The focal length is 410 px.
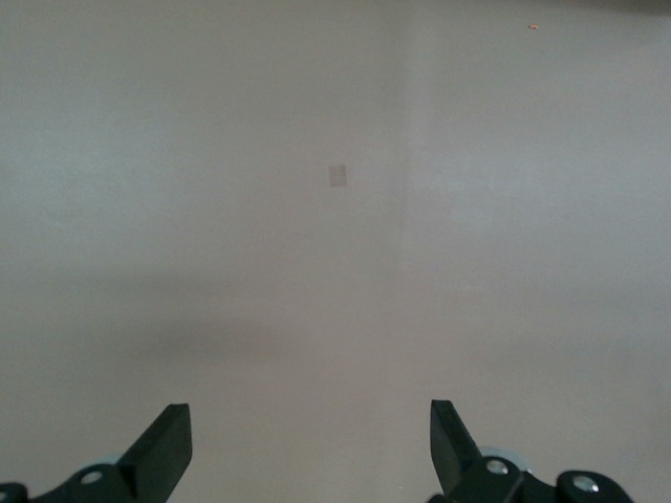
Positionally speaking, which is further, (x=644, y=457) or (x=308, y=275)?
(x=644, y=457)

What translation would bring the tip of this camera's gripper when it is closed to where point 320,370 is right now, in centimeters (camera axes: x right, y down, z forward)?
(-1.6, 10.4, 42.5)

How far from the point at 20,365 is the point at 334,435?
45.9cm

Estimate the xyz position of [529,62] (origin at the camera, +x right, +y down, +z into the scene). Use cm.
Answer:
(26.7, -27.1, 56.3)

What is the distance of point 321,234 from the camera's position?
0.572m

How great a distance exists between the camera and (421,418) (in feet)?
1.977

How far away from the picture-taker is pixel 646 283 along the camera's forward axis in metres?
0.598

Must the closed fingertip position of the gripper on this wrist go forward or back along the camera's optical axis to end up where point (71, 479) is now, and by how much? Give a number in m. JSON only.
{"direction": "back", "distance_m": 0.061}

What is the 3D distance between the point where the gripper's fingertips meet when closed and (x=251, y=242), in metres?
0.428

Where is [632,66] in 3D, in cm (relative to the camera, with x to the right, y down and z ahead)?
(41.6, -26.8, 57.0)

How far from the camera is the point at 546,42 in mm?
562

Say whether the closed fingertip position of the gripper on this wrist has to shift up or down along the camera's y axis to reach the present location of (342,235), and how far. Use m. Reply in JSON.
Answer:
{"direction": "up", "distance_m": 0.091}

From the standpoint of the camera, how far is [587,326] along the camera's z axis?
1.969 ft

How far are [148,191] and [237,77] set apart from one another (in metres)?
0.198

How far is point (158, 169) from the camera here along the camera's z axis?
55.5 cm

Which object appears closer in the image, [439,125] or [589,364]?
[439,125]

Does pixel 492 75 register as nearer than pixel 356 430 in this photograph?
Yes

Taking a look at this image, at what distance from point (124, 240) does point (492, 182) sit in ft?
1.715

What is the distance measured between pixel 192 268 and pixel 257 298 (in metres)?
0.099

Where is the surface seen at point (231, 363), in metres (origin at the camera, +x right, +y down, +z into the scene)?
(-0.155, 0.154, 0.583)

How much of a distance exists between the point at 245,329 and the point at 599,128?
58.1cm

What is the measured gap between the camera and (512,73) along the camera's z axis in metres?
0.564

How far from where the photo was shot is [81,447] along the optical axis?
0.584 m

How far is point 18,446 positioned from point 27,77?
0.516m

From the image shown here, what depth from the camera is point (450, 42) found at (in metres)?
0.556
